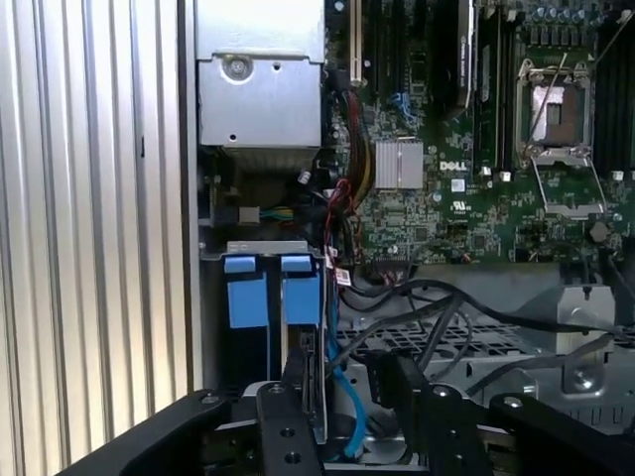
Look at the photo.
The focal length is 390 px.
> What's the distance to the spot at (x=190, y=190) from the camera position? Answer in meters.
Approximately 0.198 m
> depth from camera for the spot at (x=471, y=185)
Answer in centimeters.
Approximately 36.9 cm
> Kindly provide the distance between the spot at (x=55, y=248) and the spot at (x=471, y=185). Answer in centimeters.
Approximately 38.2 cm
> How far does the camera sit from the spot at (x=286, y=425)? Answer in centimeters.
Approximately 9.5 cm
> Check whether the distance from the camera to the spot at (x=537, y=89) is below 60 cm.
Yep
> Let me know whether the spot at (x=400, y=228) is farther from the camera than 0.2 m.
Yep
